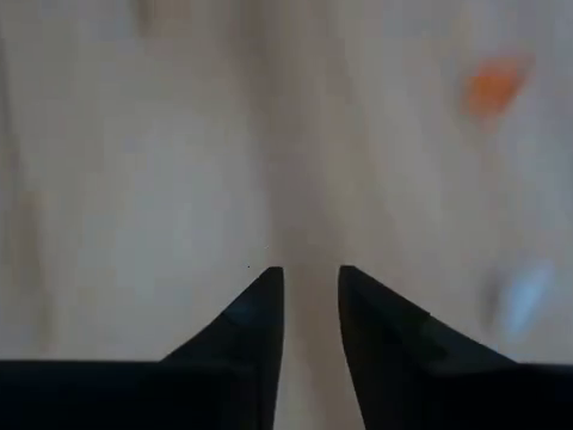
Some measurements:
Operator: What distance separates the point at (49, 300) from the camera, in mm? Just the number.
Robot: 175
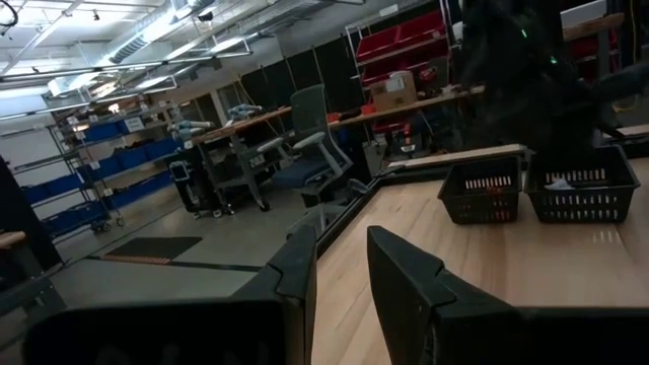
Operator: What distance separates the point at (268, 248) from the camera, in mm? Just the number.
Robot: 2718
